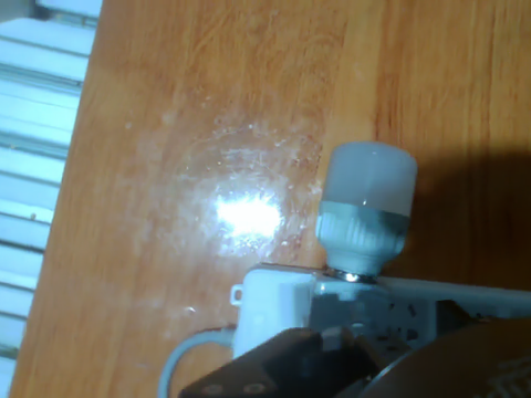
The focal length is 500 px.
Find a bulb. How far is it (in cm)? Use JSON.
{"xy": [370, 182], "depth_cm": 25.1}
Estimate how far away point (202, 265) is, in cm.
33.7
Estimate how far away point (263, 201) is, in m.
0.340
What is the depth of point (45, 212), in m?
0.338
